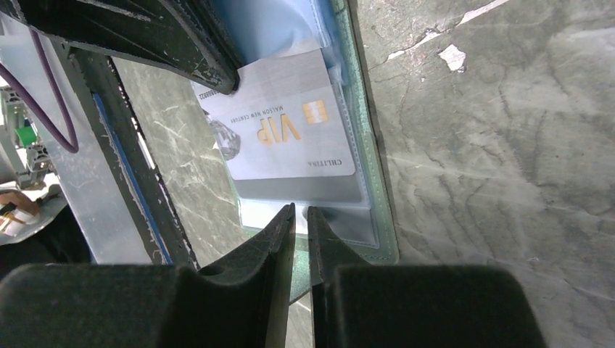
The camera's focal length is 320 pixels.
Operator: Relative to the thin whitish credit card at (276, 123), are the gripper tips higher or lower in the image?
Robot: lower
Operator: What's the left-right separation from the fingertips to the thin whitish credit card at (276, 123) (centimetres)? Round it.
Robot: left by 1 cm
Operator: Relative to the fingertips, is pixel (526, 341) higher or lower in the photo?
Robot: lower
